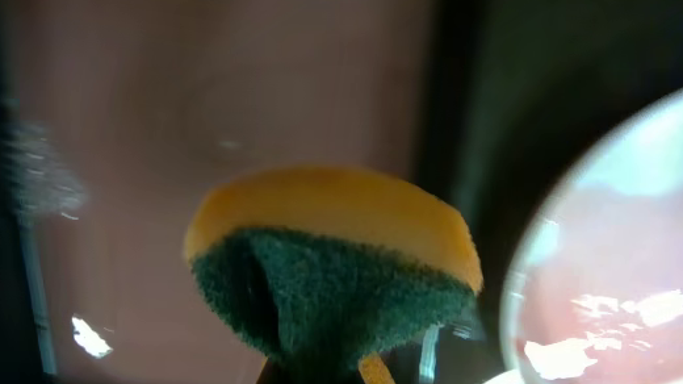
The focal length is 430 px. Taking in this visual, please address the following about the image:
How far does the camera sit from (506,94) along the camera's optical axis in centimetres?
17.5

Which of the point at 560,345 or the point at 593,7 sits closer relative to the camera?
the point at 593,7

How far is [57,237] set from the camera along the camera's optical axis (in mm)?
193

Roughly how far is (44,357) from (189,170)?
0.13 m

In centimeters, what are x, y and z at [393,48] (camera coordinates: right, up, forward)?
(2.0, 5.6, 17.1)

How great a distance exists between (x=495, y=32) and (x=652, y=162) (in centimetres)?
8.4

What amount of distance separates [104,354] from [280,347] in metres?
0.19

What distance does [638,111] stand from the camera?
0.580 feet

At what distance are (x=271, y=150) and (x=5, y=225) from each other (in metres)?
0.13

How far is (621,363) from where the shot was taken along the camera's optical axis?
20.7cm

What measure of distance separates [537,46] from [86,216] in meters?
0.21

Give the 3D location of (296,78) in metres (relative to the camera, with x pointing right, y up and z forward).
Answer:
(-0.019, 0.046, 0.174)

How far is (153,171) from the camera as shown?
18.5cm

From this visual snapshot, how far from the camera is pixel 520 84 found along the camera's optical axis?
174 mm

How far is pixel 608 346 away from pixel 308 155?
16.7 centimetres

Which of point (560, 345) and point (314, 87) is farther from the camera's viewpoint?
point (560, 345)

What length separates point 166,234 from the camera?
0.19 meters

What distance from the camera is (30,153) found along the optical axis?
0.599ft

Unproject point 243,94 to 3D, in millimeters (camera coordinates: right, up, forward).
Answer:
(-41, 40, 176)

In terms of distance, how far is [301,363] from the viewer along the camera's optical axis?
0.07 m
